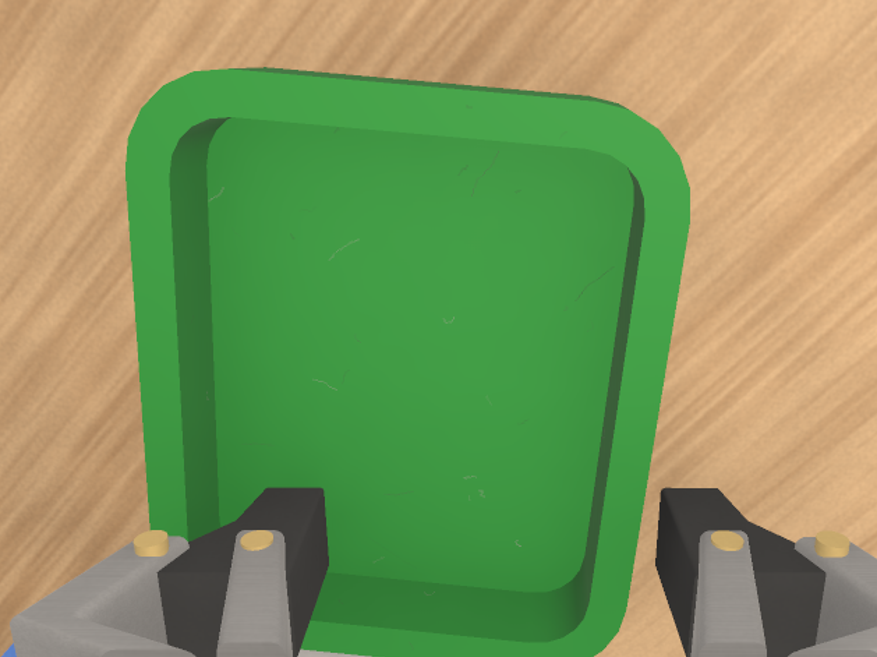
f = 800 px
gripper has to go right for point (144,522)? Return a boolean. False
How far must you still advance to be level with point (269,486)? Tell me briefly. Looks like 6mm.
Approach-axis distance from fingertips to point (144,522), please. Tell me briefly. About 10mm, forward only.
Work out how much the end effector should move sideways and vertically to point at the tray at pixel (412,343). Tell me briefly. Approximately 13mm to the left and 32mm up.
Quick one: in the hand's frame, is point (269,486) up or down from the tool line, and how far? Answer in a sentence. Shift 5mm up to line up.
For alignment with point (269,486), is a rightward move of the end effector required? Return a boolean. False
